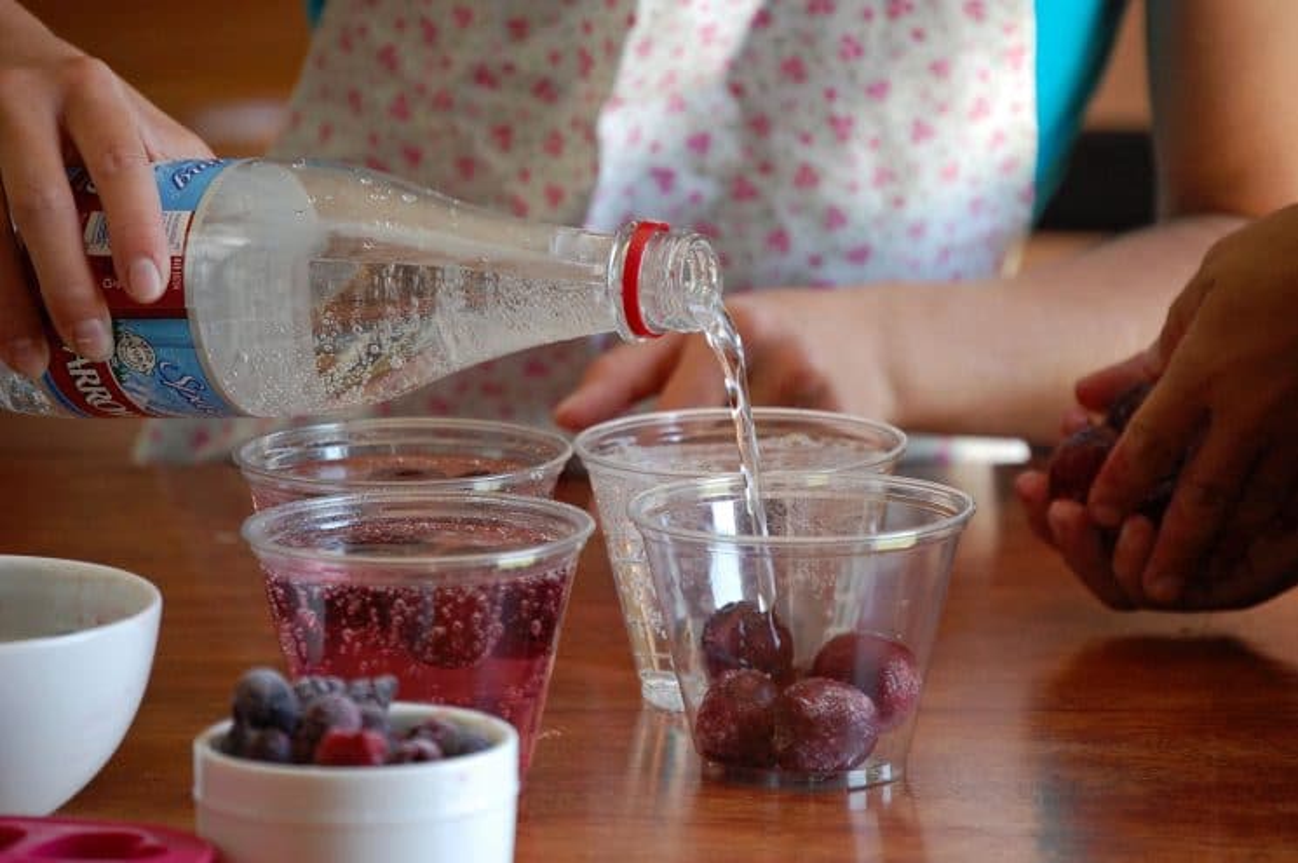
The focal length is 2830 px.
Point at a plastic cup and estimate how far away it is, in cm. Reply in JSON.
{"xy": [424, 593], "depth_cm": 73.7}
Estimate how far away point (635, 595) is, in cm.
86.8
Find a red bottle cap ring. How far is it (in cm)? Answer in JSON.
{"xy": [635, 276], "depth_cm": 83.1}
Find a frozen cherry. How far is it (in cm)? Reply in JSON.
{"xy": [823, 726], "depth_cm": 76.5}
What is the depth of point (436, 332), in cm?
91.0
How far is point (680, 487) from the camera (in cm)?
82.0
